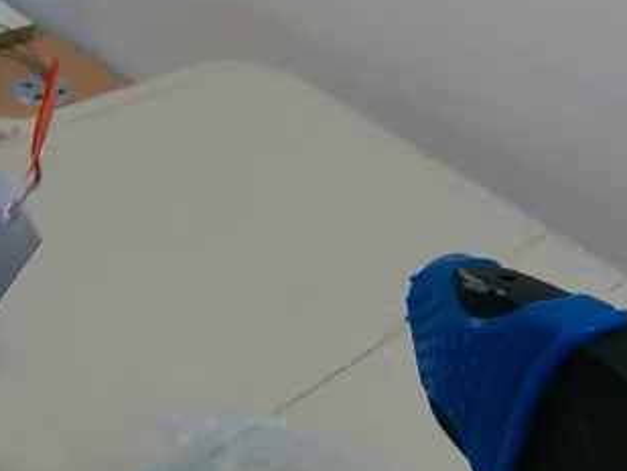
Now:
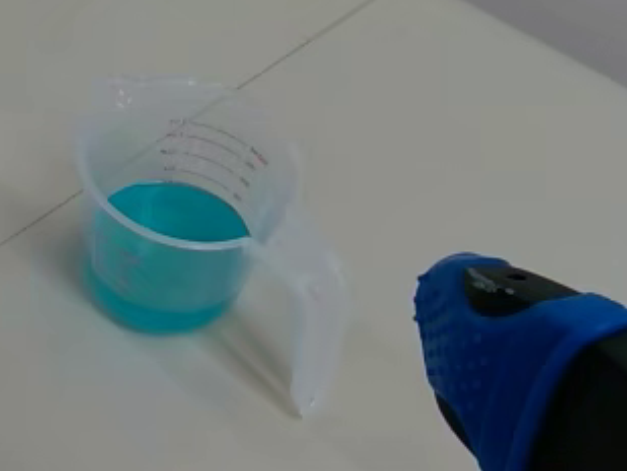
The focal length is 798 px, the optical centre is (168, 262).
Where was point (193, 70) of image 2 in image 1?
[283, 340]
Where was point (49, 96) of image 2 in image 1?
[103, 365]
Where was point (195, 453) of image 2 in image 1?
out of view
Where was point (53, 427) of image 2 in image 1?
out of view
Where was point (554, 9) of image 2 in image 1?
out of view
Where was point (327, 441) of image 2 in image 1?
out of view
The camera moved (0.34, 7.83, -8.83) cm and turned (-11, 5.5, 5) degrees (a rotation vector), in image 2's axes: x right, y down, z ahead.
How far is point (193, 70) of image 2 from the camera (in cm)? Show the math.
Same point in image 1: (283, 340)
Lens distortion: small
With the camera's turn undone = (283, 340) rotated by (11, -5.5, -5) degrees = (205, 179)
Shift in y = 179 - 70 = 109 px
Pixels from centre = 179 - 262 = -83 px
Depth = (focal length * move down - pixels from centre * move ahead) / shift = (798 * 7.83 - (-83) * (-8.83)) / 109 = (6248.34 - 732.89) / 109 = 5515.45 / 109 = 50.6 cm
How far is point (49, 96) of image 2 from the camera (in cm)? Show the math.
Same point in image 1: (103, 365)
Lens distortion: small
With the camera's turn undone = (103, 365) rotated by (11, -5.5, -5) degrees = (28, 220)
Shift in y = 220 - 96 = 124 px
Pixels from centre = 220 - 262 = -42 px
Depth = (focal length * move down - pixels from centre * move ahead) / shift = (798 * 7.83 - (-42) * (-8.83)) / 124 = (6248.34 - 370.86) / 124 = 5877.48 / 124 = 47.4 cm
